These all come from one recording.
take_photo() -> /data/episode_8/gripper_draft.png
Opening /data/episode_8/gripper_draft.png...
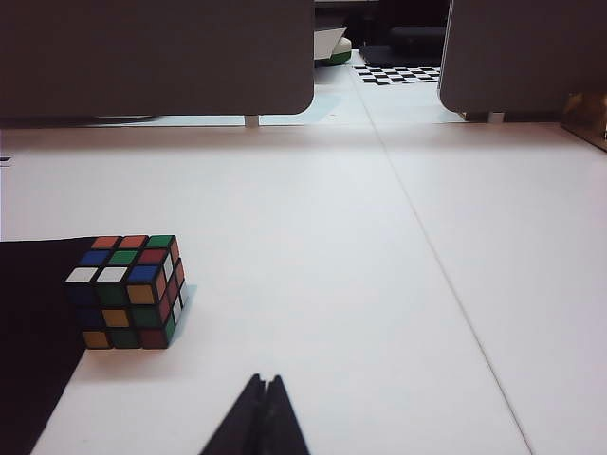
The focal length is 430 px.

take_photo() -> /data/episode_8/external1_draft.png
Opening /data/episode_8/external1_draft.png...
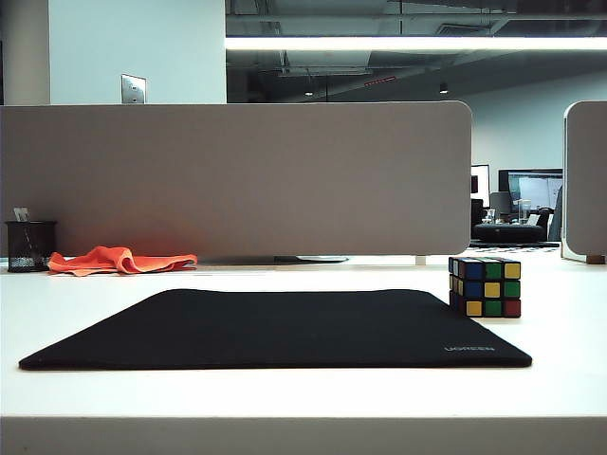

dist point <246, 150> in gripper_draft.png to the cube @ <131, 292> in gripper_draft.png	15 inches
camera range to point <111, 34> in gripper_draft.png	24 inches
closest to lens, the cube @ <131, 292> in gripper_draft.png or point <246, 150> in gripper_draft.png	the cube @ <131, 292> in gripper_draft.png
